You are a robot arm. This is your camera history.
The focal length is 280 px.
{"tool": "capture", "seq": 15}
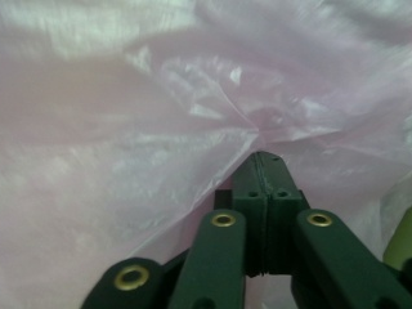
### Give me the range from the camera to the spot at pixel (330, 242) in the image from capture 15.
61 mm.

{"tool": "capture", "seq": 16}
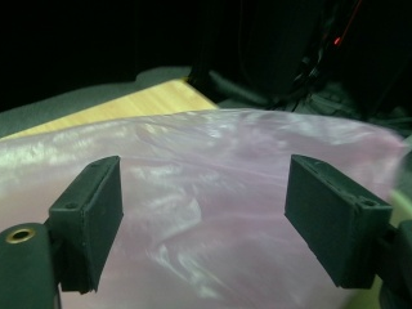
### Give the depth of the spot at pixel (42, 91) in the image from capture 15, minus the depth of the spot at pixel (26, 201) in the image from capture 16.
-173 mm.

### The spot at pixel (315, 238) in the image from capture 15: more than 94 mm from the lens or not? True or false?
False.

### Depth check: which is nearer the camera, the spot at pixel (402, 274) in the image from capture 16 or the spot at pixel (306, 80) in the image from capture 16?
The spot at pixel (402, 274) in the image from capture 16.

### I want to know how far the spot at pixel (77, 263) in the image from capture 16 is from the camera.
73 mm.

